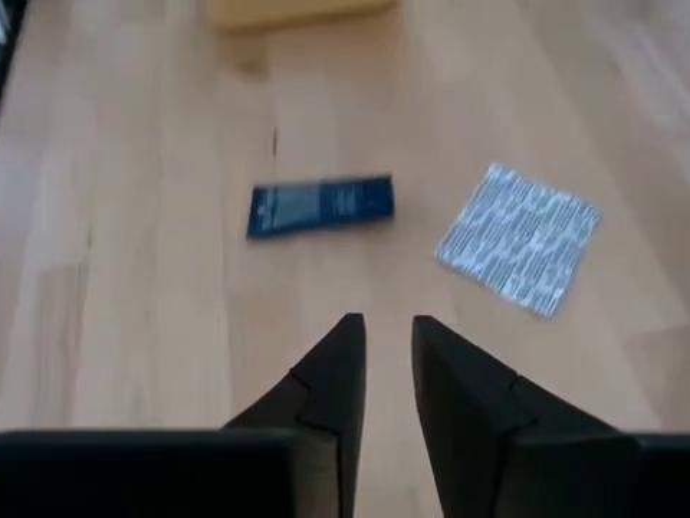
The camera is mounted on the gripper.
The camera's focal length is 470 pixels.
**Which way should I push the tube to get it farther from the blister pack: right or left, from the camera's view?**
left

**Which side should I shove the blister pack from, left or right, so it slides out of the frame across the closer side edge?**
left

